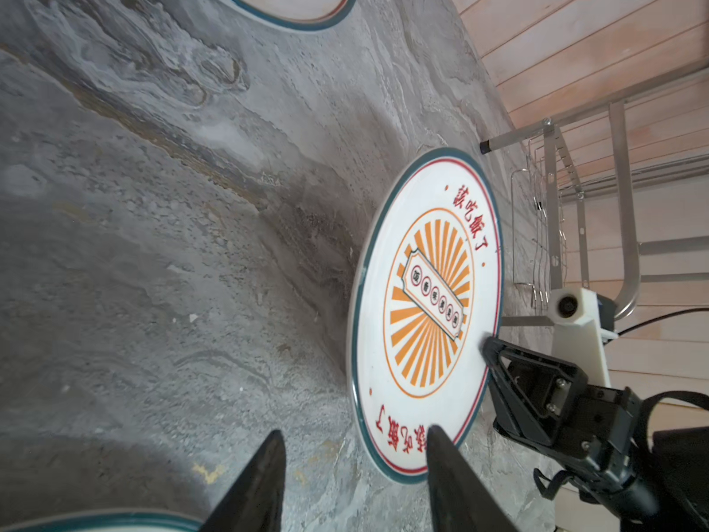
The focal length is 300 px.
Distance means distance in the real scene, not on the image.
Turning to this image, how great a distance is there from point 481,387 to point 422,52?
310 mm

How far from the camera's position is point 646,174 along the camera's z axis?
0.657m

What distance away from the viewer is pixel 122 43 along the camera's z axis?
125 mm

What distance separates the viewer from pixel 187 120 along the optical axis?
0.458 ft

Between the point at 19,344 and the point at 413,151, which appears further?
the point at 413,151

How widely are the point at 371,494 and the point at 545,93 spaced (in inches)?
24.07

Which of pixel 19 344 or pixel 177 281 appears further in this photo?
pixel 177 281

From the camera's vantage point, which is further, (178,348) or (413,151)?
(413,151)

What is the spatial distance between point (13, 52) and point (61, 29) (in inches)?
0.71

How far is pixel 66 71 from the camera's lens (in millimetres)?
112

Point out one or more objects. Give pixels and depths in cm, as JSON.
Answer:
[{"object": "orange sunburst plate", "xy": [426, 299], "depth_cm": 18.0}]

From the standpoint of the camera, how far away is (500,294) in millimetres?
243

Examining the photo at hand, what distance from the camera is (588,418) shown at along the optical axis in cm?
21.7

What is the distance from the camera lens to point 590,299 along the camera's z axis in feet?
0.863

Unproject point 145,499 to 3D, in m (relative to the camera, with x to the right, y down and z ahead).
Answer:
(-0.082, 0.086, 0.115)

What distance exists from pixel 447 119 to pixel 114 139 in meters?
0.327

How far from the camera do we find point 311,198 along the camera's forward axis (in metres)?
0.190

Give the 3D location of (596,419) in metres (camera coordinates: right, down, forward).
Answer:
(0.178, 0.105, 0.215)
